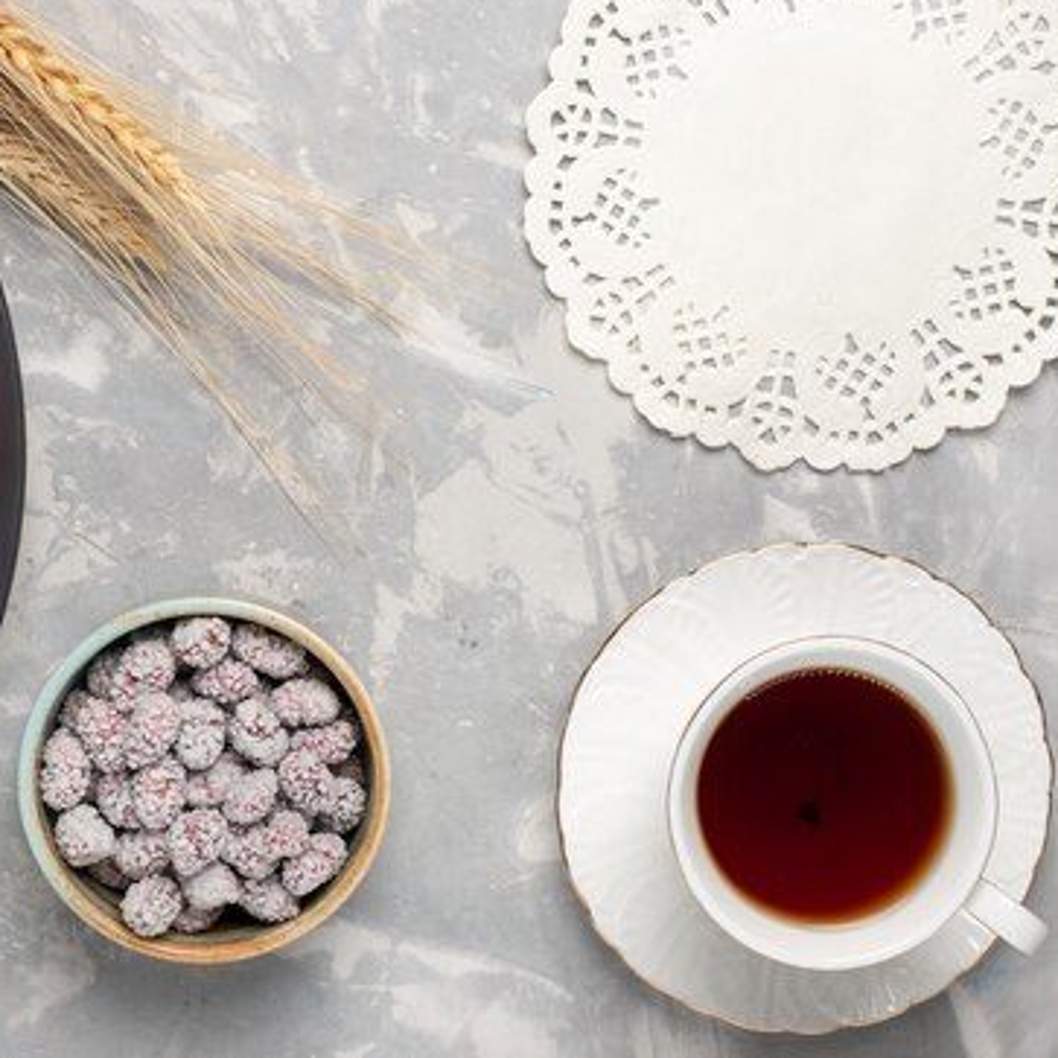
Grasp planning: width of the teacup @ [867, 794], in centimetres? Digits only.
9.2
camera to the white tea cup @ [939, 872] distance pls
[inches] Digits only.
31.9
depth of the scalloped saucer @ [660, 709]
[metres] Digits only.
0.848
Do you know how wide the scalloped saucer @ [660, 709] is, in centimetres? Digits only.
14.1
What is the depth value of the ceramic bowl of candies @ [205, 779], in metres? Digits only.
0.834
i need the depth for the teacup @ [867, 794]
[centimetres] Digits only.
83.6
